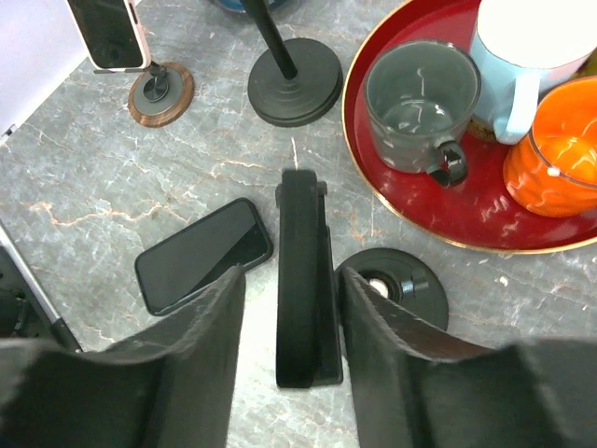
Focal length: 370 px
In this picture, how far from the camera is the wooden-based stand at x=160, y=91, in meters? 0.460m
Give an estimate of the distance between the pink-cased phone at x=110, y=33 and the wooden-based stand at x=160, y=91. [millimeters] 89mm
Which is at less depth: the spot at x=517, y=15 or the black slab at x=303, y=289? the black slab at x=303, y=289
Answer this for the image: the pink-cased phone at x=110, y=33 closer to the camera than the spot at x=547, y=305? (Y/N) N
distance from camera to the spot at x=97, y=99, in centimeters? 50.2cm
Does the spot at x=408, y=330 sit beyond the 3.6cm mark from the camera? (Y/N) Y
